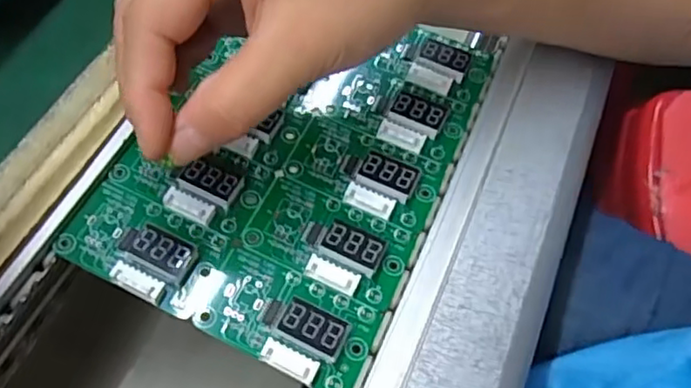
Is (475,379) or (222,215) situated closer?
(475,379)

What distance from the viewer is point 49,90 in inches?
10.17

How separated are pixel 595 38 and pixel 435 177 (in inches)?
3.63

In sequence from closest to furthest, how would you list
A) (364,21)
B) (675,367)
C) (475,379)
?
(364,21), (475,379), (675,367)

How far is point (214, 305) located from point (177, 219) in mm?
39

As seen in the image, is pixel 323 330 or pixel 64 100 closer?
pixel 323 330

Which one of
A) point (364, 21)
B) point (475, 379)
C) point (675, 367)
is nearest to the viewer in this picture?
point (364, 21)

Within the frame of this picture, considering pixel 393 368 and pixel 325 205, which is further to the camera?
pixel 325 205

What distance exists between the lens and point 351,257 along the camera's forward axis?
0.24m

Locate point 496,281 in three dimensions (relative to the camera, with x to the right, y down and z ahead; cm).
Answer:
(5.5, 3.2, 24.1)

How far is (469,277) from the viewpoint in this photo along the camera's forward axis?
240mm

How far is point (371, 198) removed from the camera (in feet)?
0.85

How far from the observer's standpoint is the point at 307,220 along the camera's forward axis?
0.26m

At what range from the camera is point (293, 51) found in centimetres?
19.6

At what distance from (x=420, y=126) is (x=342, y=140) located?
0.03 m

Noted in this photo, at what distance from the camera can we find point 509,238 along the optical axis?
0.823 feet

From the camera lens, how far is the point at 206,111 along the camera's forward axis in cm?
19.8

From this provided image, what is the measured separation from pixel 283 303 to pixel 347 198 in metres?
0.05

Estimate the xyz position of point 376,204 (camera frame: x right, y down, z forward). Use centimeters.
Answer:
(1.2, 0.4, 25.8)

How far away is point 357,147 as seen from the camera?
27.8cm

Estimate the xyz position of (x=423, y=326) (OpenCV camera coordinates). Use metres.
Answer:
(0.028, 0.048, 0.235)

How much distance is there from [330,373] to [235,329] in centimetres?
3.7
